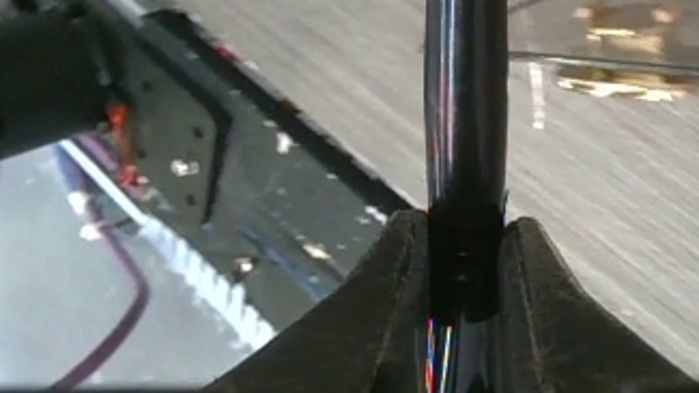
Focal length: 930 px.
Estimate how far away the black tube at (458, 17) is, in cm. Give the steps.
Actual span ≈ 1.1 cm
Endpoints: (426, 17), (506, 17)
Apparent span = 506 - 426 = 80 px
Depth = focal length × actual span / apparent span = 930 × 1.1 / 80 = 12.8 cm
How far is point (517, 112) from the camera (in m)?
0.30
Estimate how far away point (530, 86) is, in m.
0.29
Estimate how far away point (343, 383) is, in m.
0.08
